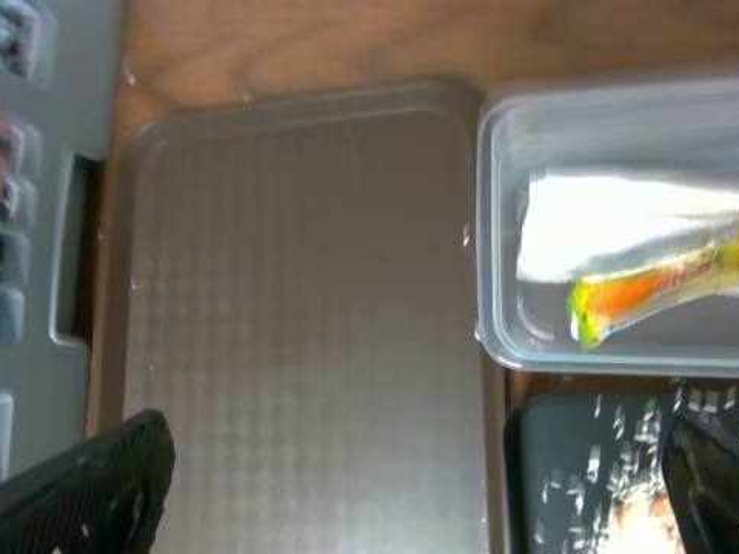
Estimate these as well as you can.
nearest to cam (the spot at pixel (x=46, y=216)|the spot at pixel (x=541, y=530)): The spot at pixel (x=541, y=530).
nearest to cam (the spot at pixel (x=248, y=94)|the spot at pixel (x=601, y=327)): The spot at pixel (x=601, y=327).
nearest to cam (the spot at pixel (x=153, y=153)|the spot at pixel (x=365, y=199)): The spot at pixel (x=365, y=199).
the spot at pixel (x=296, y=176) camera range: 377 millimetres.
